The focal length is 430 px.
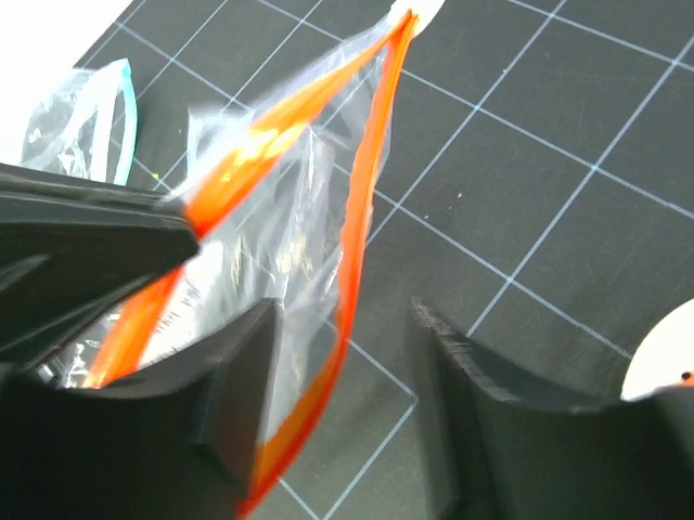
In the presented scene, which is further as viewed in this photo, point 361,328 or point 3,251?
point 361,328

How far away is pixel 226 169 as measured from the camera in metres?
0.12

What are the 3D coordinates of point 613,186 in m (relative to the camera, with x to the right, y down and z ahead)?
(0.193, -0.053, 0.307)

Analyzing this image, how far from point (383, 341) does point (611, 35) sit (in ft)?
1.01

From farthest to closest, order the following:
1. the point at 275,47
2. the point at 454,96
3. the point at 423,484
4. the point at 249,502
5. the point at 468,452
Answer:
the point at 275,47
the point at 454,96
the point at 423,484
the point at 249,502
the point at 468,452

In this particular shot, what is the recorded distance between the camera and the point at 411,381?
0.989 feet

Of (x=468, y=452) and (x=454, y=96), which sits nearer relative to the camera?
(x=468, y=452)

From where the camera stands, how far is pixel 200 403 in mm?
69

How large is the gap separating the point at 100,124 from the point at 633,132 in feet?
1.51

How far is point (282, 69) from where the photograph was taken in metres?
0.41

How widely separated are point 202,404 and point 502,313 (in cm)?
26.7

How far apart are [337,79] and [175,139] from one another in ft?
1.17

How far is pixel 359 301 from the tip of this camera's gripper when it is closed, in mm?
179

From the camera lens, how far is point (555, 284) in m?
0.30

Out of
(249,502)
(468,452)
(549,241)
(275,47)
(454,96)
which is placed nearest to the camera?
(468,452)

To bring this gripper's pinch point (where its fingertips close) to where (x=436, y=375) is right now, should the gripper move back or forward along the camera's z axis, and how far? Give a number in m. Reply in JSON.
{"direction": "back", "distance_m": 0.054}

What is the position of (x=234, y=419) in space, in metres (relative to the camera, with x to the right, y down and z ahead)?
(-0.024, 0.033, 0.088)

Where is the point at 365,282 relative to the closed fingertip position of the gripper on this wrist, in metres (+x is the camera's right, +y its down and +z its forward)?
(0.016, 0.000, 0.182)

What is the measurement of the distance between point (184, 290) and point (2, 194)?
0.936ft

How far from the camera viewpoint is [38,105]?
43.0cm

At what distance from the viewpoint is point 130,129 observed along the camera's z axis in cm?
42.6

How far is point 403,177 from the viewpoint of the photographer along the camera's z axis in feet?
1.15

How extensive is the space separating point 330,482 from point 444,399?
0.806ft

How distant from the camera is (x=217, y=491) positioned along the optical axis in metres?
0.08

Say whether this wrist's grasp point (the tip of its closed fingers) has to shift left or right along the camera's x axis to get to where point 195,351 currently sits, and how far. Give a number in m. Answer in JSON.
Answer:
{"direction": "left", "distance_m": 0.031}

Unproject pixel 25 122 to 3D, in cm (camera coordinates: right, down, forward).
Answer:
(-33.2, -14.0, 43.1)
